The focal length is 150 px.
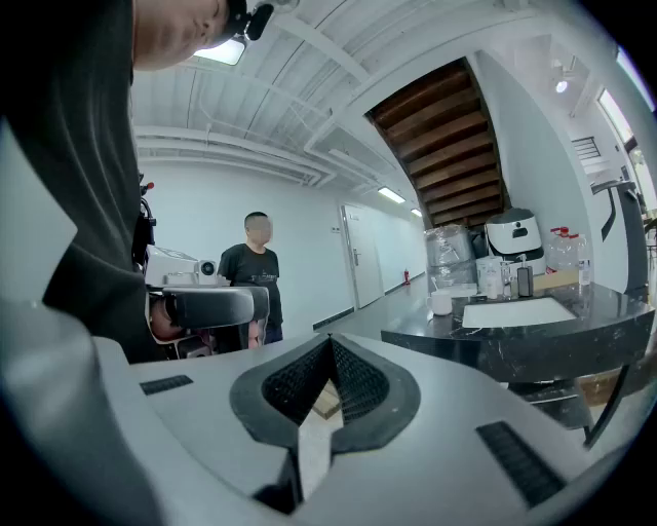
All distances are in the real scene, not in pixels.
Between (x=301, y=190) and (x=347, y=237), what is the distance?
45.51 inches

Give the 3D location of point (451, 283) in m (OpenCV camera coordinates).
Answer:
(1.335, 0.234, 1.448)

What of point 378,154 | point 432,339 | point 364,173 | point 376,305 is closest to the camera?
point 432,339

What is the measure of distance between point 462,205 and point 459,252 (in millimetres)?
1114

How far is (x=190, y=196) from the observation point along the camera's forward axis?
1328 millimetres

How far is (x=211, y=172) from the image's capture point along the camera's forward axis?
1.48 metres

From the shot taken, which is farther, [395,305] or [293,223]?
[395,305]

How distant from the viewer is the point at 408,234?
4.55 meters

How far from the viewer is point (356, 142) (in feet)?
6.33

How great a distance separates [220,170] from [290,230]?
1229 mm

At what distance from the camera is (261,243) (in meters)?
1.11

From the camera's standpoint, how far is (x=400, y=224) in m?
4.30

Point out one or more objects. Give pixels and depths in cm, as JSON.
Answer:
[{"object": "person", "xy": [254, 272], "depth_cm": 101.3}, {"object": "cup", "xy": [442, 302], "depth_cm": 55.2}]

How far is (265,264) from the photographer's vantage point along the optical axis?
1.11 metres

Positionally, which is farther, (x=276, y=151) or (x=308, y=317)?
(x=308, y=317)

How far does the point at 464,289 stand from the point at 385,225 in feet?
9.45

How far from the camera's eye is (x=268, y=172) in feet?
6.08

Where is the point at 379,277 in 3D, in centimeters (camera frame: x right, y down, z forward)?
(107.0, 35.0, 326.7)
